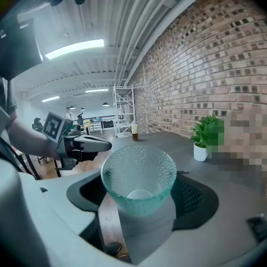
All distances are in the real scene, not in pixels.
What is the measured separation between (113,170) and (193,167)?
0.464 meters

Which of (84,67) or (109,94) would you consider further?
(109,94)

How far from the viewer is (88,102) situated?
14.545 feet

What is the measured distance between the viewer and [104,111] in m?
4.708

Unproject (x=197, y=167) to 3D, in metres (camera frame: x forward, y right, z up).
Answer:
(0.342, 0.353, -0.192)

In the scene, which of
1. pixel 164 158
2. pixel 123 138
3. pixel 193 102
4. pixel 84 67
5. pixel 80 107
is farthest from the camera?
pixel 80 107

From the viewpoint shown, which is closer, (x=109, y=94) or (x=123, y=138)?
(x=123, y=138)

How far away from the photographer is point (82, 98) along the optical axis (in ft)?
14.143

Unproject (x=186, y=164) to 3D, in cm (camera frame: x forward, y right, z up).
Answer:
(38.1, 30.6, -18.6)

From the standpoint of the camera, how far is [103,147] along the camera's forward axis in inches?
8.20

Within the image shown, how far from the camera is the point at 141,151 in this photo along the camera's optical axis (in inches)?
3.89

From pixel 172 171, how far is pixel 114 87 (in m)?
2.594

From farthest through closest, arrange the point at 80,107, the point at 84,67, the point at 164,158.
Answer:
the point at 80,107 → the point at 84,67 → the point at 164,158

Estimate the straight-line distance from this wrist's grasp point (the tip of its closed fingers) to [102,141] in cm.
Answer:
14.0

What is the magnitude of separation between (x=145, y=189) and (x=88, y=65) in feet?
11.987

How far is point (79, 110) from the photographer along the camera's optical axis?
443.2 centimetres

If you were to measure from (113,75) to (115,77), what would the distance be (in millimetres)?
477

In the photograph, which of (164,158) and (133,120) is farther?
(133,120)

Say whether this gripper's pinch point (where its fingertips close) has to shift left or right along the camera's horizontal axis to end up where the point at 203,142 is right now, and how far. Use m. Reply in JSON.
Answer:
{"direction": "right", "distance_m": 0.380}

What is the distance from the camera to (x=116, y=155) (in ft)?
0.302

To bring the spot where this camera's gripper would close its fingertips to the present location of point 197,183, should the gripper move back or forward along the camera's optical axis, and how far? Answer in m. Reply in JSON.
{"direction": "back", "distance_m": 0.063}

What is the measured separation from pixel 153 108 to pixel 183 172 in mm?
1446

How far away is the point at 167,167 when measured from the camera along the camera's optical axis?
8.1 centimetres

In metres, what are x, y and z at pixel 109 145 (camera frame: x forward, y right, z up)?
(0.216, -0.068, -0.034)

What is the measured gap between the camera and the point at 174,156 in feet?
1.584

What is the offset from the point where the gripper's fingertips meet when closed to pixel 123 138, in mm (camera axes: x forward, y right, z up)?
(838, -117, -16)

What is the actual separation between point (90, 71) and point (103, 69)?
58.9 cm
